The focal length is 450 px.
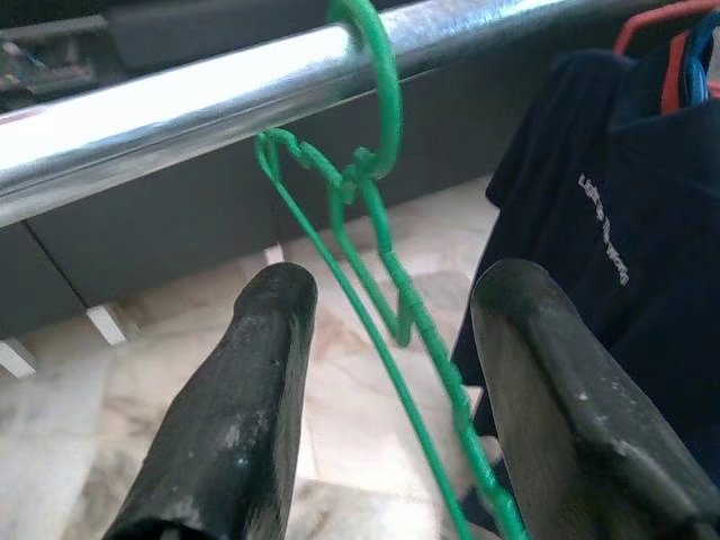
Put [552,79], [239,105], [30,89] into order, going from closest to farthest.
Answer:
[239,105], [552,79], [30,89]

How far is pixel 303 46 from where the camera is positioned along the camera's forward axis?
11.4 centimetres

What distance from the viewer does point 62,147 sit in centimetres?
10.0

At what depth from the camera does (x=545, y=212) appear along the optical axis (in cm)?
44.2

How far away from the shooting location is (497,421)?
0.307 feet

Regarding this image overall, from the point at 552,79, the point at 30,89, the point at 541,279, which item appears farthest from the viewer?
the point at 30,89

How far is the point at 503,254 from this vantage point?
0.531 m

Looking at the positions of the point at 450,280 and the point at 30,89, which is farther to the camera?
the point at 450,280

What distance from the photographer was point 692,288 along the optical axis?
0.895 ft

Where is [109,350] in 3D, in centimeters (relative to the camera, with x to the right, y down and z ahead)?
(-56.4, 17.6, 102.0)

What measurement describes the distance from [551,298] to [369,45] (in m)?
0.076

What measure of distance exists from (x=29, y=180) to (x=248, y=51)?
59 mm

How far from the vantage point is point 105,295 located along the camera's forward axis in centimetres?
81.6

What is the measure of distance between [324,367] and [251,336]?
93.5 cm

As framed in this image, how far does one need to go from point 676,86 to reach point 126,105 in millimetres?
302

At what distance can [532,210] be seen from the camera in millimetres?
459

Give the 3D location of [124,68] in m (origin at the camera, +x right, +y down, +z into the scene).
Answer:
(-0.388, -0.342, 0.743)

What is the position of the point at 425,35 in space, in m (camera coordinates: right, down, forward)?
(0.019, -0.066, 0.124)

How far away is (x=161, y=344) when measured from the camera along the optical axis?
1.027m

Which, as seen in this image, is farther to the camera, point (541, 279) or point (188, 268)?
point (188, 268)

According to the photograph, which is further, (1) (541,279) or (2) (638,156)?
(2) (638,156)

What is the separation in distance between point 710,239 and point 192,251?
0.768 meters

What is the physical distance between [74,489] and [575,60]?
39.70 inches
